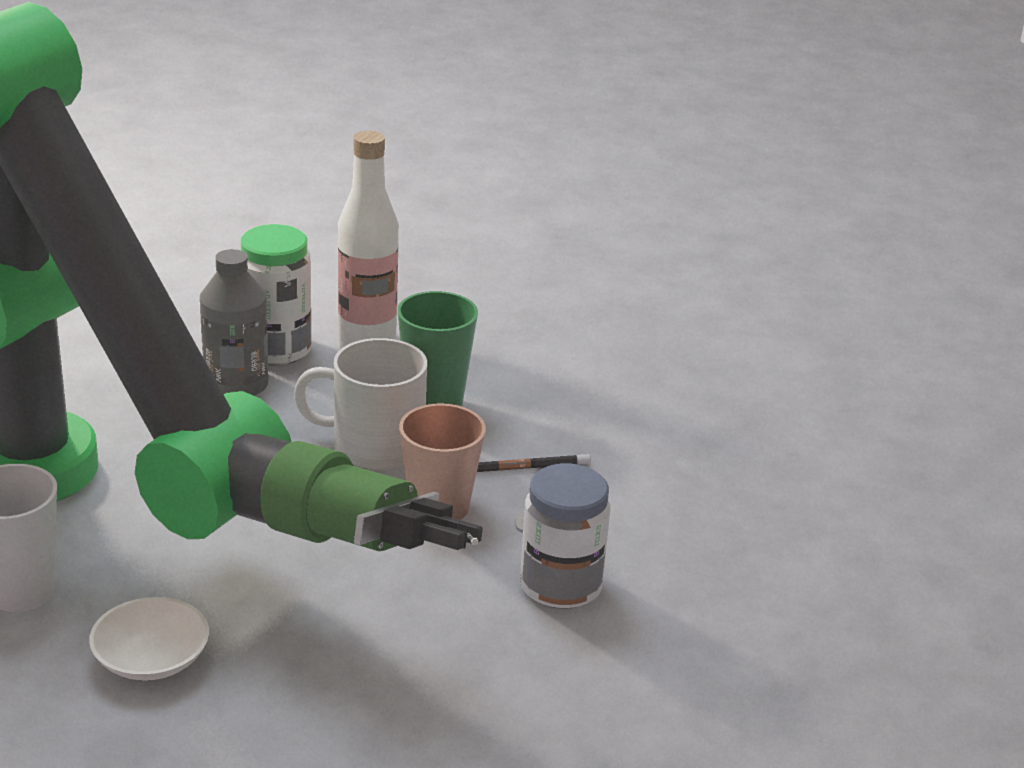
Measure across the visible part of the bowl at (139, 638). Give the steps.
Real span ≈ 8.9 cm
Endpoints: (90, 638), (207, 638)
Span in the image = 207 - 90 = 117 px
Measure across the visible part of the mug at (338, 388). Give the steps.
Real span ≈ 10.5 cm
Endpoints: (301, 375), (405, 413)
Span in the image = √((405 - 301)² + (413 - 375)²) = 111 px
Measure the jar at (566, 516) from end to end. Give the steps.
Real span ≈ 11.9 cm
Endpoints: (557, 608), (572, 464)
Span in the image = √((572 - 557)² + (608 - 464)²) = 145 px
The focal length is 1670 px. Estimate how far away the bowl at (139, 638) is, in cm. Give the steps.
Distance = focal length × real span / span in the image = 1670 × 8.9 / 117 = 127.0 cm
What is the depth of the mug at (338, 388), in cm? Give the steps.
Distance = focal length × real span / span in the image = 1670 × 10.5 / 111 = 158.0 cm
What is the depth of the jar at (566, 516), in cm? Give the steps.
Distance = focal length × real span / span in the image = 1670 × 11.9 / 145 = 137.1 cm
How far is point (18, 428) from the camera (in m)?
1.435
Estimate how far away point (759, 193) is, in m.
2.084
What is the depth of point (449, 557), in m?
1.425
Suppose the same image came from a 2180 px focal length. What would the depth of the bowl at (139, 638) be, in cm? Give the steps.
Distance = focal length × real span / span in the image = 2180 × 8.9 / 117 = 165.8 cm
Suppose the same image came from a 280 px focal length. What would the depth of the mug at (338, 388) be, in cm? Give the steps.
Distance = focal length × real span / span in the image = 280 × 10.5 / 111 = 26.5 cm
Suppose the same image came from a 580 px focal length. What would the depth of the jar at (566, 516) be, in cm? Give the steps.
Distance = focal length × real span / span in the image = 580 × 11.9 / 145 = 47.6 cm
